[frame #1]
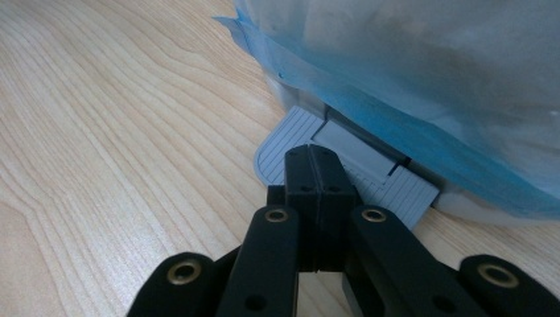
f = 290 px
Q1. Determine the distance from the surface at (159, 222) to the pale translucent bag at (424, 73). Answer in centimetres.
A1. Approximately 11.4 centimetres.

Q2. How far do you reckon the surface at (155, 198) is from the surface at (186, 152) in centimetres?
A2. Straight line: 2.7 centimetres.

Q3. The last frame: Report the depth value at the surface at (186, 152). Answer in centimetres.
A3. Looks like 14.2 centimetres.

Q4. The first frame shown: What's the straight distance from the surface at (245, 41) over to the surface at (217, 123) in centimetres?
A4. It's about 5.3 centimetres.

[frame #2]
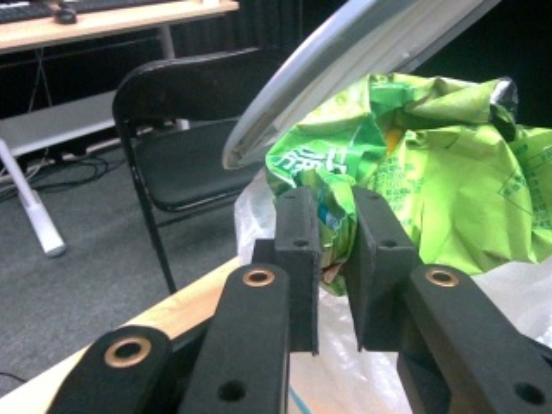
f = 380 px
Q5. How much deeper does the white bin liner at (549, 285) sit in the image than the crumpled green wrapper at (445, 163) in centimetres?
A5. About 7.8 centimetres further away.

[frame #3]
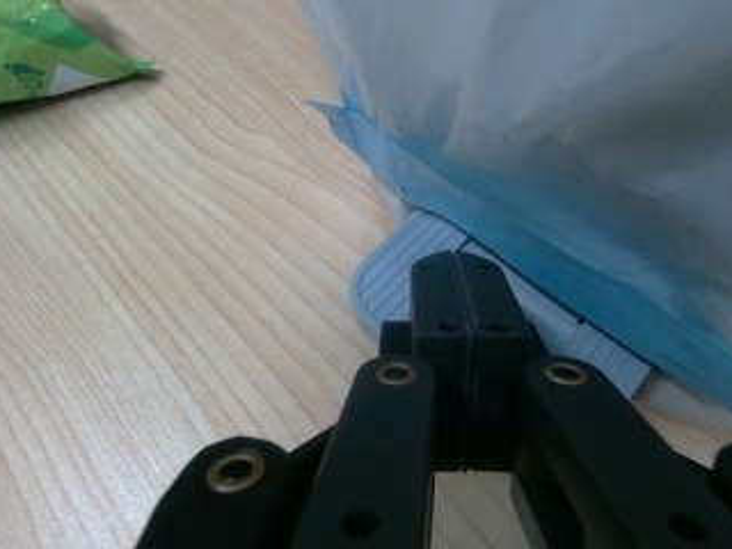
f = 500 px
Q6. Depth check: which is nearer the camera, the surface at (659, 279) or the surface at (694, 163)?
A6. That's the surface at (694, 163).

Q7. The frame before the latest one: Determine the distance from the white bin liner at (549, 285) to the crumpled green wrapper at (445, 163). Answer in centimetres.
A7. Straight line: 13.8 centimetres.

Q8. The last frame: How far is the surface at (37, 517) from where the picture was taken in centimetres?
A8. Around 12.8 centimetres.

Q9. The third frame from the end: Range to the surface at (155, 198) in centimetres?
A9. The depth is 13.1 centimetres.

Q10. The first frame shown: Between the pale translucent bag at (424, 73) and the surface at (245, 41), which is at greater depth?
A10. The surface at (245, 41) sits farther back.

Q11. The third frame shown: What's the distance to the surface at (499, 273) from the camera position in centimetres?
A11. 9.2 centimetres, roughly.

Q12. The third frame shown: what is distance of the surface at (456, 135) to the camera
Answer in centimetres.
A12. Estimated at 8.9 centimetres.

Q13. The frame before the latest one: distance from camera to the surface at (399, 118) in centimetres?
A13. 13.9 centimetres.

